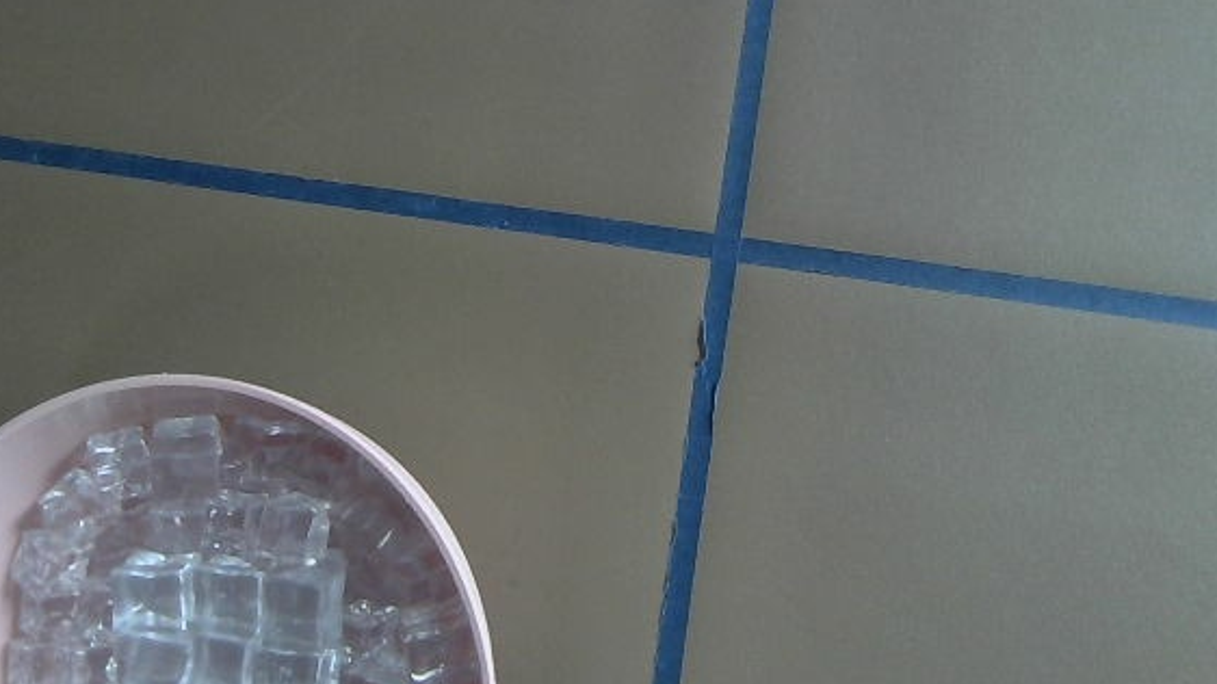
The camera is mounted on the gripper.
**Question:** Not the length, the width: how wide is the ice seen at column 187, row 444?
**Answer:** ~0.023 m.

